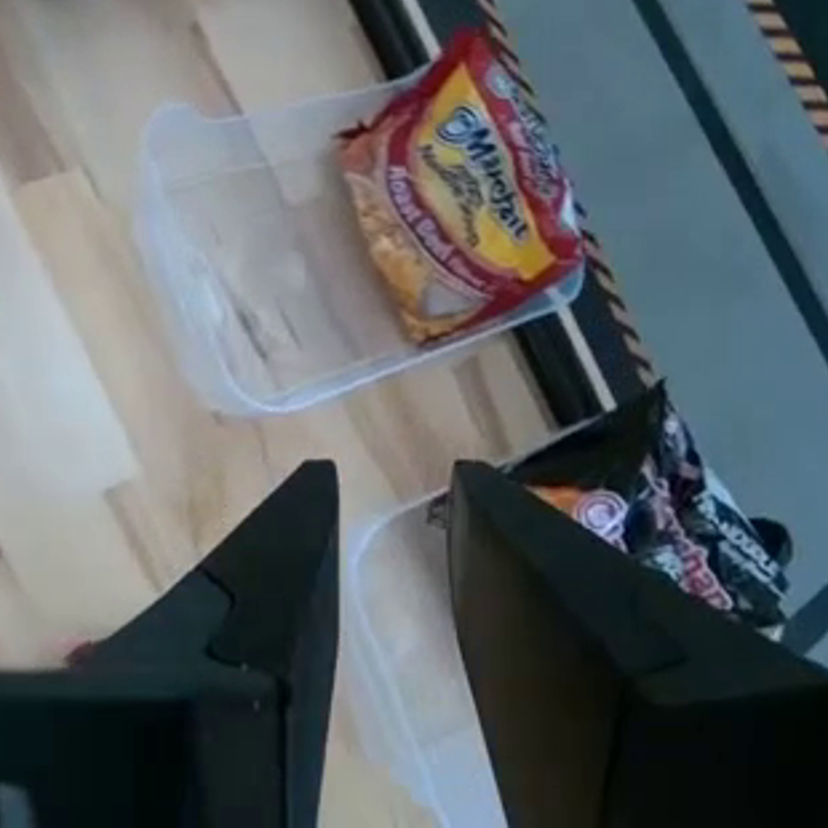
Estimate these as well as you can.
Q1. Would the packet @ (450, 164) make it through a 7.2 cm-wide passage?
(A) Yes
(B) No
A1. B

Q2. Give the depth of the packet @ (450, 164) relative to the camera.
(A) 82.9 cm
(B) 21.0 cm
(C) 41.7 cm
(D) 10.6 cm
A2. C

